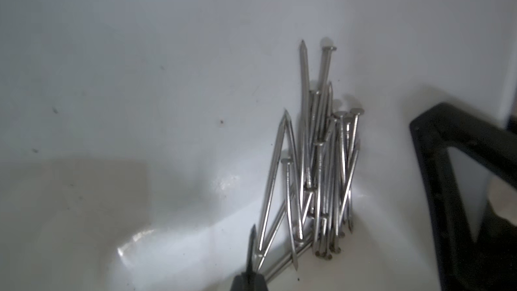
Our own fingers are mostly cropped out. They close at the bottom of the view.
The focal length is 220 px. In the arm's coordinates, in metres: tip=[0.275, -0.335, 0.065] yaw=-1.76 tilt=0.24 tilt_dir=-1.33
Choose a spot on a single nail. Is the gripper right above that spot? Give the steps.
Single nail: at (253, 242)
Where the gripper would land: (239, 227)
Gap right in the image ≈ 0.009 m
Gap up in the image ≈ -0.013 m
Image right, in the arm's axes = (cos(yaw), sin(yaw)) = (cos(-1.76), sin(-1.76)) = (-0.188, -0.982)
Image up, in the arm's axes = (-sin(yaw), cos(yaw)) = (0.982, -0.188)
Move = gap right * image right + gap up * image up = 0.009 * (-0.188, -0.982) + (-0.013) * (0.982, -0.188) = (-0.014, -0.006) m
Goal = tip + move = (0.275, -0.335) + (-0.014, -0.006) = (0.261, -0.341) m
Distance to move = sqrt((-0.014)^2 + (-0.006)^2) = 0.015 m
Lined up (within 0.02 m)? 0.015 < 0.02, so yes
